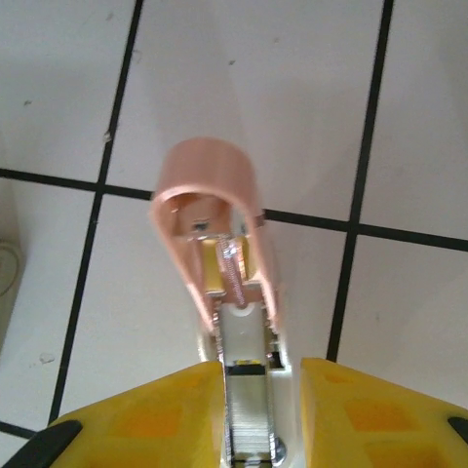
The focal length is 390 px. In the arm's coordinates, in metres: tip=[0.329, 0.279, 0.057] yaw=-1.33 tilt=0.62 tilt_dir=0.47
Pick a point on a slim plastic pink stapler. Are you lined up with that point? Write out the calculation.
Slim plastic pink stapler: pixel (209, 186)
Spot straight below the gripper: (274, 361)
Offset right in the image: about -0.005 m
Offset up in the image: about 0.041 m
Image right, in the arm's axes = (cos(yaw), sin(yaw)) = (cos(-1.33), sin(-1.33)) = (0.238, -0.971)
Image up, in the arm's axes = (-sin(yaw), cos(yaw)) = (0.971, 0.238)
Move = offset right * image right + offset up * image up = -0.005 * (0.238, -0.971) + 0.041 * (0.971, 0.238) = (0.039, 0.015) m
Target = tip + move = (0.329, 0.279) + (0.039, 0.015) = (0.368, 0.294) m
Distance to move = sqrt(0.039^2 + 0.015^2) = 0.042 m
Lined up (within 0.02 m)? 0.042 >= 0.02, so no
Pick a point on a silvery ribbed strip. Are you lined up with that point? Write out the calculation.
Silvery ribbed strip: pixel (253, 433)
Spot straight below the gripper: (274, 361)
Offset right in the image: about -0.009 m
Offset up in the image: about -0.024 m
Image right, in the arm's axes = (cos(yaw), sin(yaw)) = (cos(-1.33), sin(-1.33)) = (0.238, -0.971)
Image up, in the arm's axes = (-sin(yaw), cos(yaw)) = (0.971, 0.238)
Move = offset right * image right + offset up * image up = -0.009 * (0.238, -0.971) + (-0.024) * (0.971, 0.238) = (-0.025, 0.003) m
Target = tip + move = (0.329, 0.279) + (-0.025, 0.003) = (0.304, 0.282) m
Distance to move = sqrt((-0.025)^2 + 0.003^2) = 0.025 m
Lined up (within 0.02 m)? 0.025 >= 0.02, so no
